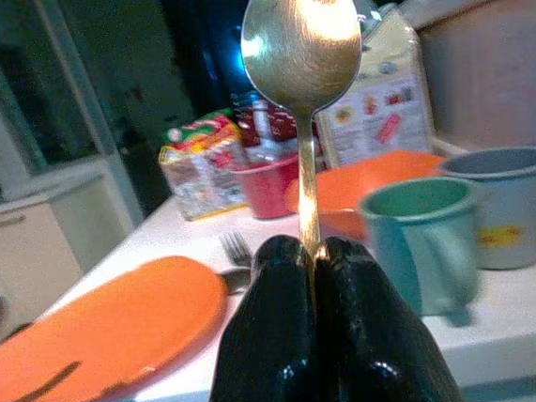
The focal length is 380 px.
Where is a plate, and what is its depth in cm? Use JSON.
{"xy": [145, 321], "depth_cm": 35.8}
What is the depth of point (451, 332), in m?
0.249
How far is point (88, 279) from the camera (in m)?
0.534
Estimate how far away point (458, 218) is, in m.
0.234
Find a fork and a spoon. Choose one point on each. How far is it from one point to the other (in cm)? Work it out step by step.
Fork: pixel (237, 249), depth ≈ 46.2 cm
Spoon: pixel (301, 44), depth ≈ 12.1 cm
Gap in the image plane ≈ 10.8 cm
Depth gap = 46.2 - 12.1 = 34.1 cm
Distance = sqrt(gap in the image plane^2 + depth gap^2) = sqrt(10.8^2 + 34.1^2) = 35.8 cm
